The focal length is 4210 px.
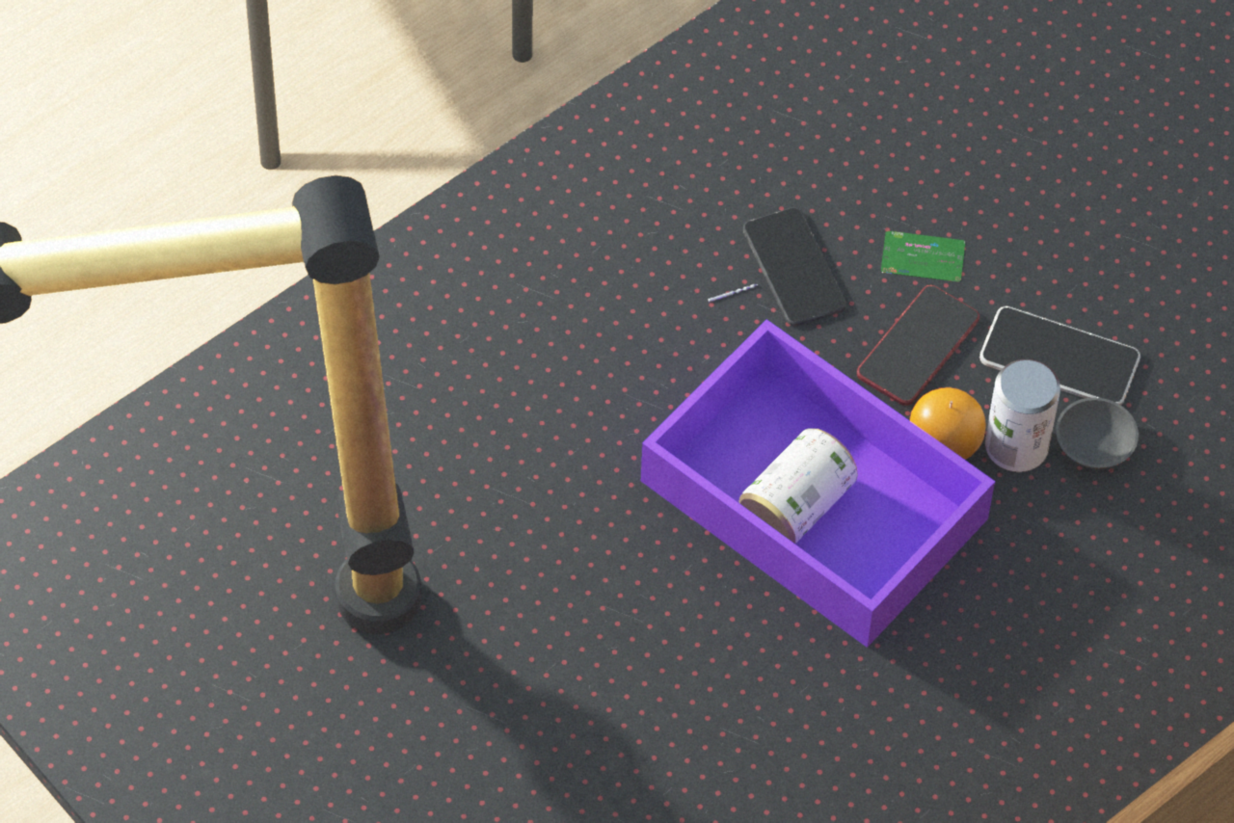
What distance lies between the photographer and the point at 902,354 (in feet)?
14.548

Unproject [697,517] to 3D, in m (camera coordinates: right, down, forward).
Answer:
(0.083, 0.109, 4.322)

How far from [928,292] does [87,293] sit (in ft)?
4.712

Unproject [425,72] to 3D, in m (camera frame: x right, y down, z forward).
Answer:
(-0.259, -0.458, 5.684)

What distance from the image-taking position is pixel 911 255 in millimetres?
4510

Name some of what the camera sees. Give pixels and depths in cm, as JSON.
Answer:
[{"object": "bowl", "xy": [1096, 433], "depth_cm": 439.2}]

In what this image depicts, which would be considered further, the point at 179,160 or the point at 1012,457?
the point at 179,160

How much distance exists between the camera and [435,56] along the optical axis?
5.699m

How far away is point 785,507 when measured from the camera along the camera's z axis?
4.255 m

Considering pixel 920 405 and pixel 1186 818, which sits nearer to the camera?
pixel 1186 818

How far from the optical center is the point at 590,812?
4.150 m

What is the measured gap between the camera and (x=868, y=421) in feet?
14.281

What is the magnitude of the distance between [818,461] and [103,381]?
1427 mm

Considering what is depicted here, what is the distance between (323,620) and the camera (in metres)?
4.260

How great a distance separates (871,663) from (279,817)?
61.6 centimetres

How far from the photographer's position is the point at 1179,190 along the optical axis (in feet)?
14.972

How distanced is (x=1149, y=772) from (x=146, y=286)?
1.814 m

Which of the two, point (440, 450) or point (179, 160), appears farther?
point (179, 160)
